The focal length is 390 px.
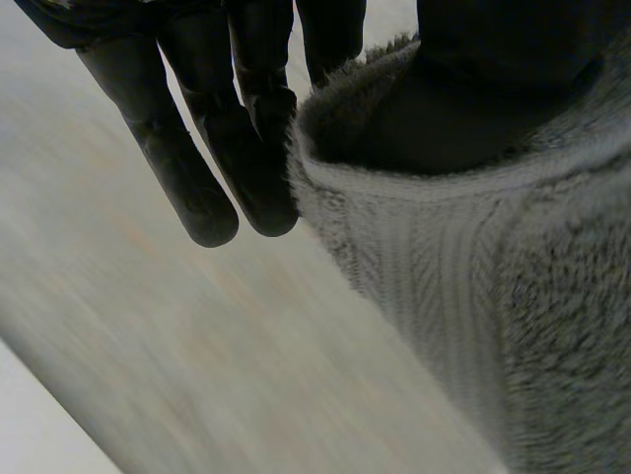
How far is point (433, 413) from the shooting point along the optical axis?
0.516 meters

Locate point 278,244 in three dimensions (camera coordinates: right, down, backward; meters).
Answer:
(-0.053, 0.006, -0.546)

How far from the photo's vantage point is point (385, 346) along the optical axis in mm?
528

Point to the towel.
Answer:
(473,297)

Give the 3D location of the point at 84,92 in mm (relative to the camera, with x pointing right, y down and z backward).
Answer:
(-349, -223, -577)

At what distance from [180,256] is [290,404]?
252 mm

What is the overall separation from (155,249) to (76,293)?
124 mm

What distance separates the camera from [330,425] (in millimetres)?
513

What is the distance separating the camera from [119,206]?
0.552 metres

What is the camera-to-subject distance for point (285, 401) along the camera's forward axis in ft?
1.696

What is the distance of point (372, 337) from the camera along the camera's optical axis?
0.529 meters

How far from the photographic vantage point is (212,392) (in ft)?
1.699

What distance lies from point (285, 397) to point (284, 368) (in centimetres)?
3.7

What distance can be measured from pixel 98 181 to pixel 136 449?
37.4 cm

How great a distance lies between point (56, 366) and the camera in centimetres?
52.1
